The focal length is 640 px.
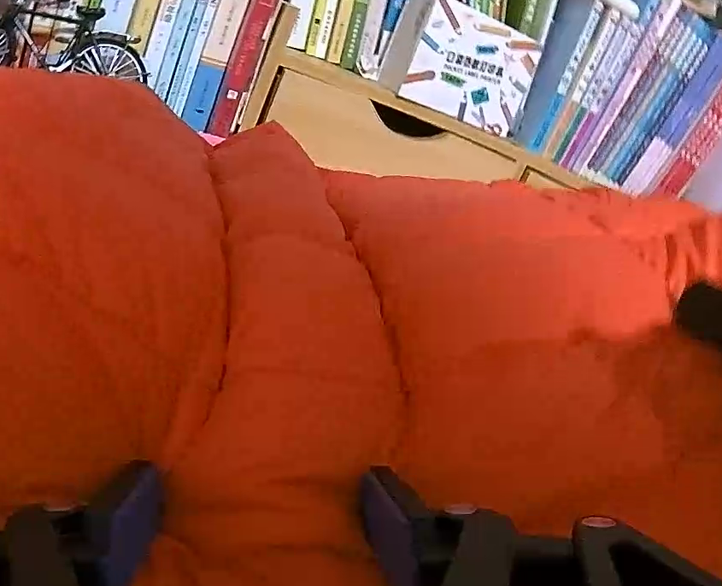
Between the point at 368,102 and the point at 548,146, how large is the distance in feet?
0.629

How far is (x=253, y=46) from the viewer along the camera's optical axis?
1.498 feet

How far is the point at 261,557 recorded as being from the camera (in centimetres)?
12.4

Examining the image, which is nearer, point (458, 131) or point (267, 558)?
point (267, 558)

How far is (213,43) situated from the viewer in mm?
473

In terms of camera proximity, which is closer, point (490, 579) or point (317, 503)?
point (490, 579)

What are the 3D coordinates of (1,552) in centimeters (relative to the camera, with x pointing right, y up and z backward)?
(-5.2, -3.8, -7.7)

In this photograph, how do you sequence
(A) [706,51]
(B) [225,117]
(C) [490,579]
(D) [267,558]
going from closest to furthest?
(C) [490,579] → (D) [267,558] → (B) [225,117] → (A) [706,51]

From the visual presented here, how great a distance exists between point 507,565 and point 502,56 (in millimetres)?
494

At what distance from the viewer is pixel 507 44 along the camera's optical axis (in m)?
0.501

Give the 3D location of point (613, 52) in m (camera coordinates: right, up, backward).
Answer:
(0.244, 0.226, -0.542)

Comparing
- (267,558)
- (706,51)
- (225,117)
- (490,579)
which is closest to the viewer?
(490,579)

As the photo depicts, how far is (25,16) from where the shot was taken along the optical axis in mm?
407

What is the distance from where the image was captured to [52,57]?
0.430 m

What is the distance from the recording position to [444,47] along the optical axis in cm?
48.7

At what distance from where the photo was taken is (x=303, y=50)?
529 millimetres

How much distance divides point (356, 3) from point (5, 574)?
0.533 meters

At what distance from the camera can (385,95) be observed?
497 millimetres

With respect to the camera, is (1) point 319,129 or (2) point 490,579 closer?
(2) point 490,579

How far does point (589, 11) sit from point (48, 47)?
18.45 inches

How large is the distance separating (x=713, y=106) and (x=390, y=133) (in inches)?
15.52

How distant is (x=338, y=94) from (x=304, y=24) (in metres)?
0.090

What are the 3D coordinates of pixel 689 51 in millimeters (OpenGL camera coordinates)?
(357, 256, -580)
